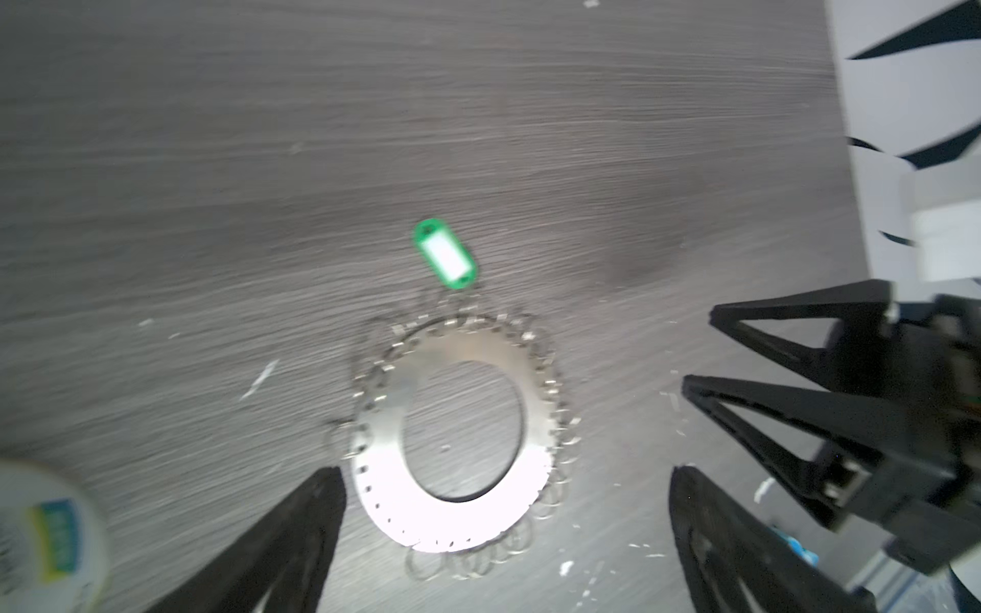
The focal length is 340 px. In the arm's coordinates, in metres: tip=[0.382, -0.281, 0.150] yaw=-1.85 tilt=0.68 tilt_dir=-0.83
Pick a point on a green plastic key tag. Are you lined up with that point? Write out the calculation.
Green plastic key tag: at (454, 266)
Spot straight below the gripper: (416, 399)
Offset right in the image ≈ 0.022 m
Offset up in the image ≈ 0.080 m
Image right, in the arm's axes = (cos(yaw), sin(yaw)) = (cos(-1.85), sin(-1.85)) = (-0.276, -0.961)
Image up, in the arm's axes = (-sin(yaw), cos(yaw)) = (0.961, -0.276)
Move = offset right · image right + offset up · image up = 0.022 · (-0.276, -0.961) + 0.080 · (0.961, -0.276) = (0.071, -0.043) m
Goal = tip + move = (0.382, -0.281) + (0.071, -0.043) = (0.453, -0.324) m
Length of the move = √(0.071² + (-0.043)²) = 0.083 m
Lined up (within 0.02 m)? 0.083 ≥ 0.02, so no
